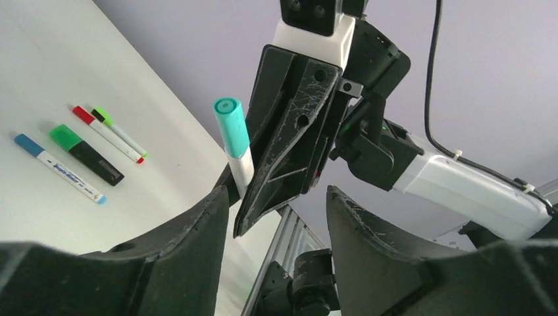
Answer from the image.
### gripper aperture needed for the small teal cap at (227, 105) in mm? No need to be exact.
about 12 millimetres

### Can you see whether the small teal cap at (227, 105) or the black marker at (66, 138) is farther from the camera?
the black marker

